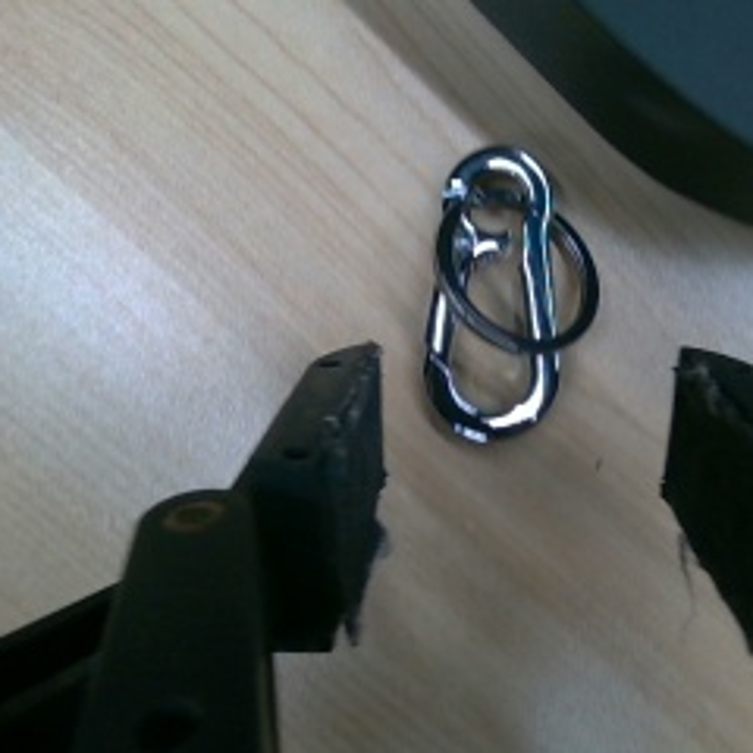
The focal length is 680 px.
Prompt: Looking at the picture, what's the actual width of the small silver carabiner at (x=465, y=243) in cm? Number only.
Response: 2.8

Prompt: Roughly how long would you say the small silver carabiner at (x=465, y=243) is in cm? Number only.
Response: 5.0

Prompt: Looking at this photo, what's the depth of the small silver carabiner at (x=465, y=243) in cm? Number only.
Response: 11.9

